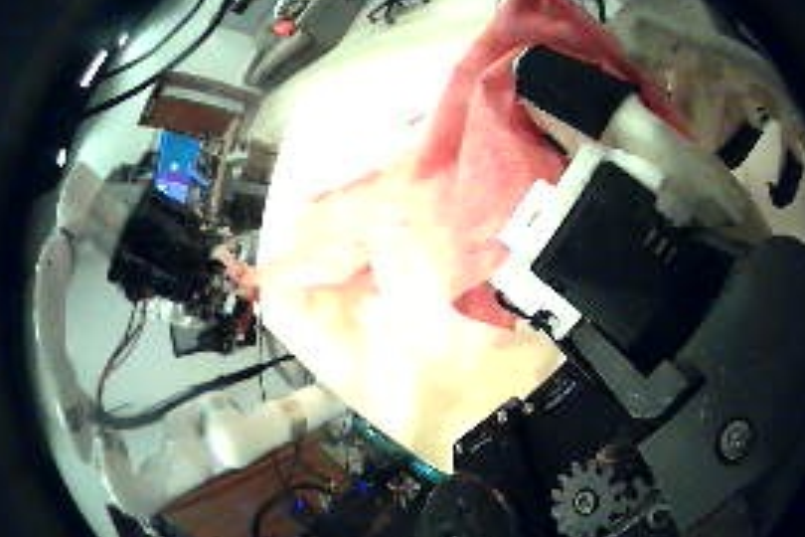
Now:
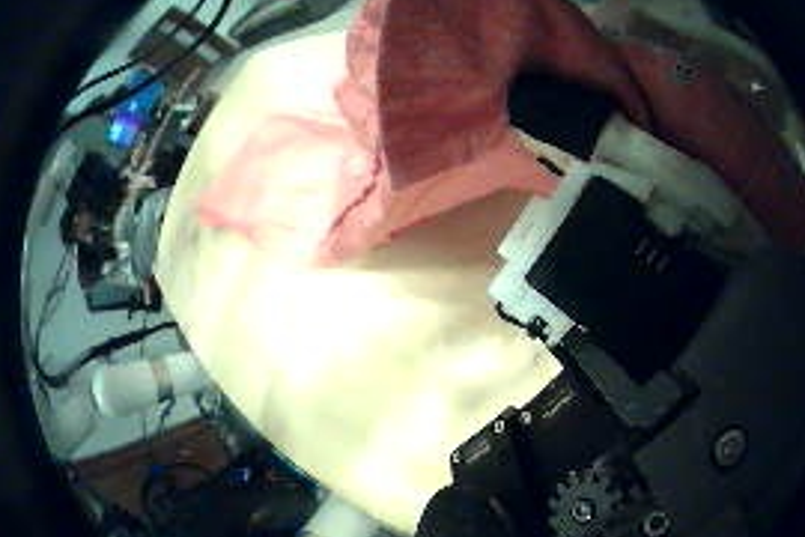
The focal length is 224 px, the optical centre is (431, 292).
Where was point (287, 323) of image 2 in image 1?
[444, 344]
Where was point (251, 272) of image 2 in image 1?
[391, 301]
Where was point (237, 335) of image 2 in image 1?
[380, 362]
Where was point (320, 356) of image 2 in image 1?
[486, 370]
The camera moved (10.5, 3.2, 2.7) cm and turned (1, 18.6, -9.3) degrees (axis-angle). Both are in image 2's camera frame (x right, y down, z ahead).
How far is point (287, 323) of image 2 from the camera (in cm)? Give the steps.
In image 1: (444, 344)
Lens distortion: too large to triangulate
Depth ≈ 27.9 cm
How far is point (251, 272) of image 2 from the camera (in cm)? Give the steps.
In image 1: (391, 301)
Lens distortion: too large to triangulate
Depth ≈ 29.3 cm
